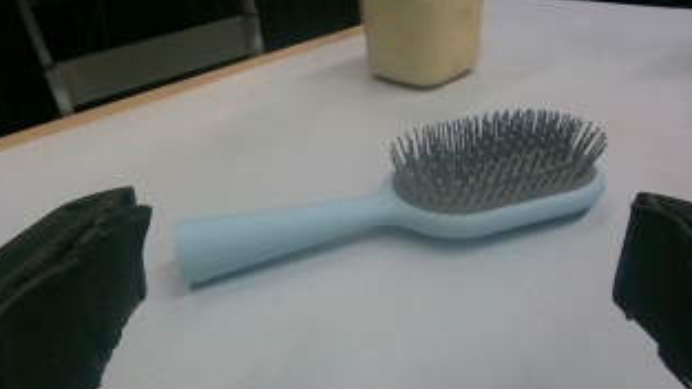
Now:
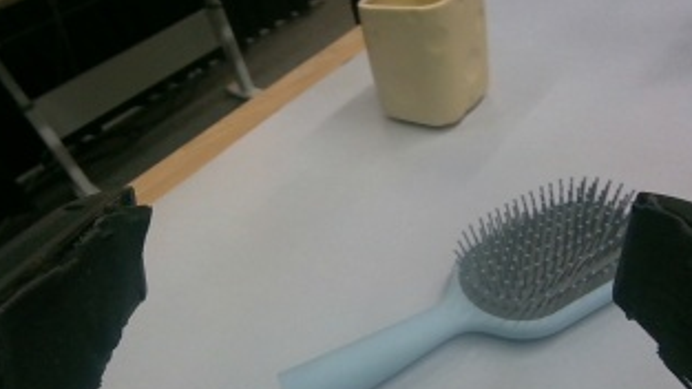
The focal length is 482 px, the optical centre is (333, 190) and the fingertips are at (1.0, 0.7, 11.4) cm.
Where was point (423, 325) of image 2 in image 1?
[340, 209]
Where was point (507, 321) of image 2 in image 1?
[429, 213]
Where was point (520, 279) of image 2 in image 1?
[454, 179]
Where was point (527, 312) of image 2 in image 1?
[452, 207]
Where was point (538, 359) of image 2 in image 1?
[459, 263]
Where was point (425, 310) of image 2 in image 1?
[347, 198]
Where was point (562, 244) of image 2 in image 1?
[510, 153]
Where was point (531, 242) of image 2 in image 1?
[477, 146]
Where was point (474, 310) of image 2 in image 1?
[397, 202]
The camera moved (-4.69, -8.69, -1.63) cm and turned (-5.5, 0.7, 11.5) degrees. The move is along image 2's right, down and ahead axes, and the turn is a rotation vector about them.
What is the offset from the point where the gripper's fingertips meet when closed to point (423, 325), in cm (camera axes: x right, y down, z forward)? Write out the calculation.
Same point in image 1: (340, 209)
Lens distortion: small
Without the rotation = (340, 209) rotated by (5.5, -0.7, -11.5) degrees = (333, 162)
Parallax in y = 162 - 325 = -163 px
Pixels from centre = 162 - 190 = -28 px
Depth = (focal length * move down - pixels from centre * move ahead) / parallax = (482 * (-8.69) - (-28) * (-1.63)) / (-163) = (-4188.58 - 45.64) / (-163) = -4234.22 / (-163) = 26.0 cm
Right of the camera = (x - centre x) * depth / focal length = (423 - 333) * 26.0 / 482 = 4.9 cm
Down from the camera = (y - centre y) * depth / focal length = (325 - 190) * 26.0 / 482 = 7.3 cm
Offset = (right, down, depth) - fingertips = (4.9, 7.3, 26.0) - (1.0, 0.7, 11.4) = (3.9, 6.6, 14.6) cm
Between the fingers? no
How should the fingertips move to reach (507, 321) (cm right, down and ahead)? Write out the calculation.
Same point in image 1: (429, 213)
Lens distortion: small
Without the rotation = (429, 213) rotated by (5.5, -0.7, -11.5) degrees = (421, 148)
Parallax in y = 148 - 321 = -173 px
Pixels from centre = 148 - 190 = -42 px
Depth = (focal length * move down - pixels from centre * move ahead) / parallax = (482 * (-8.69) - (-42) * (-1.63)) / (-173) = (-4188.58 - 68.46) / (-173) = -4257.04 / (-173) = 24.6 cm
Right of the camera = (x - centre x) * depth / focal length = (507 - 333) * 24.6 / 482 = 8.9 cm
Down from the camera = (y - centre y) * depth / focal length = (321 - 190) * 24.6 / 482 = 6.7 cm
Offset = (right, down, depth) - fingertips = (8.9, 6.7, 24.6) - (1.0, 0.7, 11.4) = (7.9, 6.0, 13.2) cm
Between the fingers? no
